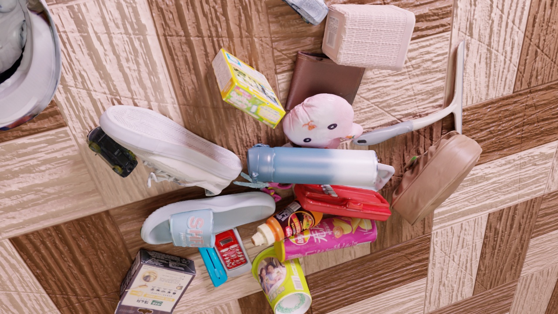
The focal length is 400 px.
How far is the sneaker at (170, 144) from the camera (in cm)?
64.1
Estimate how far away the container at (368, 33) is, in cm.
62.9
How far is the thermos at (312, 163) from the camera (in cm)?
68.8
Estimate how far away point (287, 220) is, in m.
0.737
